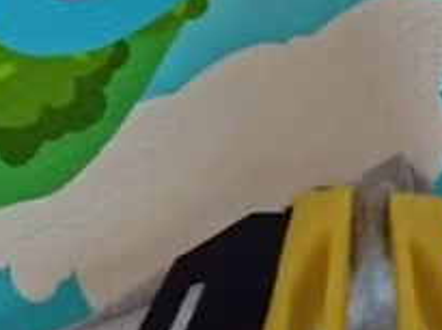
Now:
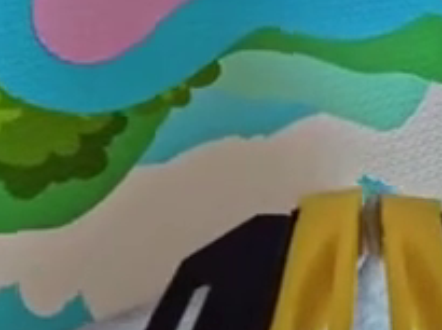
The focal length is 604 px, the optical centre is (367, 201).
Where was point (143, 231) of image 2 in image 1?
[146, 184]
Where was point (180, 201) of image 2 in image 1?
[191, 139]
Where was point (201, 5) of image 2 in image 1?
out of view
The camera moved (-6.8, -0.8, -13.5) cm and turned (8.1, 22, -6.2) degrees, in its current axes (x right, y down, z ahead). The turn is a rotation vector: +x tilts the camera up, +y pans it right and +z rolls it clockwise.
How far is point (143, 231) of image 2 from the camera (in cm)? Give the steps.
Same point in image 1: (146, 184)
Lens distortion: too large to triangulate
Depth ≈ 35.5 cm
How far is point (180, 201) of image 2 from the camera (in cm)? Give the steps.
Same point in image 1: (191, 139)
Lens distortion: too large to triangulate
Depth ≈ 37.3 cm
